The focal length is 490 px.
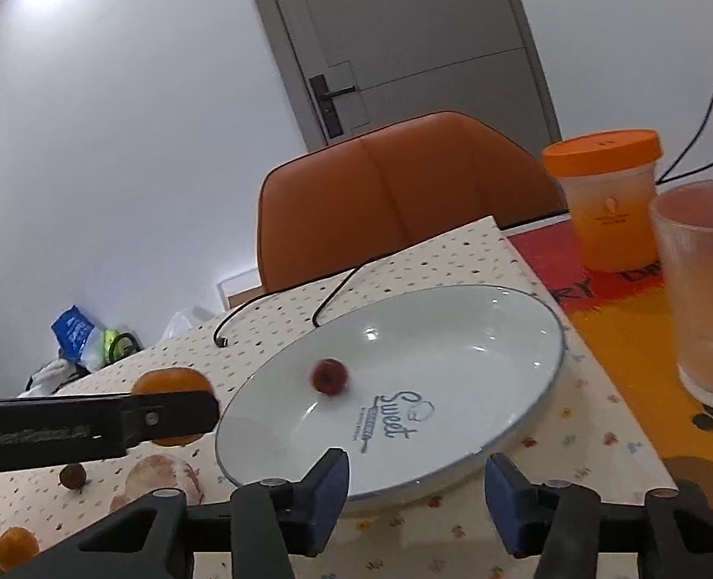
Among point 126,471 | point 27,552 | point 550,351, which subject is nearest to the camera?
point 550,351

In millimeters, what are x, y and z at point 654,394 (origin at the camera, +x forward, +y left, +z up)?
(220, -155, -52)

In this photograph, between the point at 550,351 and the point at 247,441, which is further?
the point at 247,441

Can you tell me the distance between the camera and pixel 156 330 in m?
1.961

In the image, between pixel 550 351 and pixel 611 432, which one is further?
pixel 550 351

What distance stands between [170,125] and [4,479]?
153.9 centimetres

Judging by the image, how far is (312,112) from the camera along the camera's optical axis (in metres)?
1.651

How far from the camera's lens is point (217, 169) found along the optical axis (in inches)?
68.84

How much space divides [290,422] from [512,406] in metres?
0.142

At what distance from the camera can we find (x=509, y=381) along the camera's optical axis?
258 millimetres

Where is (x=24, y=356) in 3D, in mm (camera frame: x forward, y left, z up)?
(2054, 1683, -277)

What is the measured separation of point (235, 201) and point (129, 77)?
67.8 cm

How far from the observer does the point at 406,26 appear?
1535 mm

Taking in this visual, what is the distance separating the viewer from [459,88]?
1596 mm

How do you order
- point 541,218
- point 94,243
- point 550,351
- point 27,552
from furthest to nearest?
point 94,243
point 541,218
point 27,552
point 550,351

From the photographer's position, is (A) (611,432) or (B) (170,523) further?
(A) (611,432)

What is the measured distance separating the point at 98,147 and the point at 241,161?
0.623 m

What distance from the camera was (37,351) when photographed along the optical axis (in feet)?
6.690

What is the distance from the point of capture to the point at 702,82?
0.698 m

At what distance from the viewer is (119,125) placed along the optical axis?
1.700 metres

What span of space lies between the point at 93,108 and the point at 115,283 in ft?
2.395

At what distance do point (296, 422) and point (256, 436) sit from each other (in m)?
0.032

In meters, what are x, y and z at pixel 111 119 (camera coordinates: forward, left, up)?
(1.694, 0.972, 0.681)
